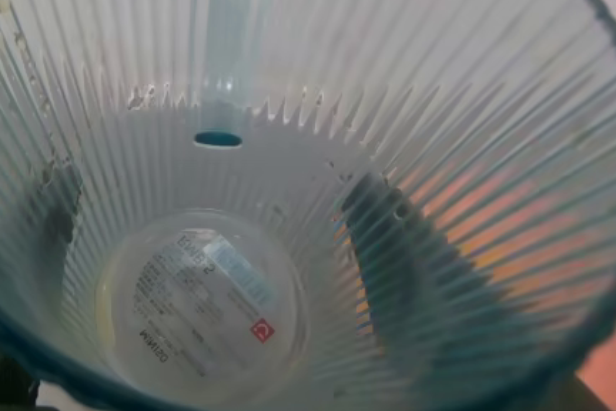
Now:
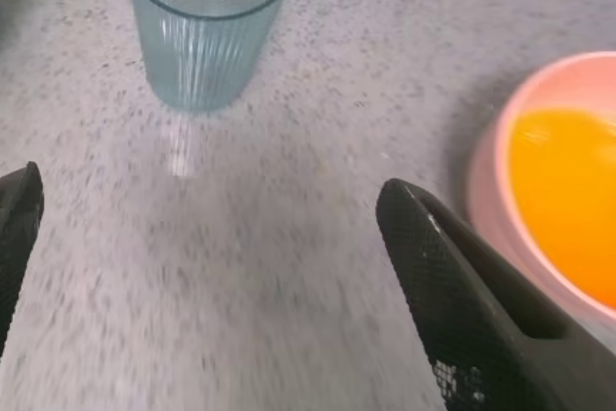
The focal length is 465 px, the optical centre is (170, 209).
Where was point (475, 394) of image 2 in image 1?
on the gripper
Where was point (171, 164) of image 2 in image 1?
out of view
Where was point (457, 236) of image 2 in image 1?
on the gripper
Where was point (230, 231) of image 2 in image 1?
out of view
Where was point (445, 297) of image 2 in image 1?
on the gripper
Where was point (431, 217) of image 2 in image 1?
on the gripper
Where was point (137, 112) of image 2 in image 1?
out of view
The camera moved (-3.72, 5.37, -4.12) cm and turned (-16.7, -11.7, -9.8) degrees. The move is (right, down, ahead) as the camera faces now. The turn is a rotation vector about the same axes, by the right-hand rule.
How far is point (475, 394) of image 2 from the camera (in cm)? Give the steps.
In image 1: it moves with the camera, so can't triangulate
Estimated depth ≈ 8.3 cm
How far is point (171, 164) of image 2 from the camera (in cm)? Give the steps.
In image 1: out of view, so can't triangulate
Estimated depth ≈ 30.6 cm
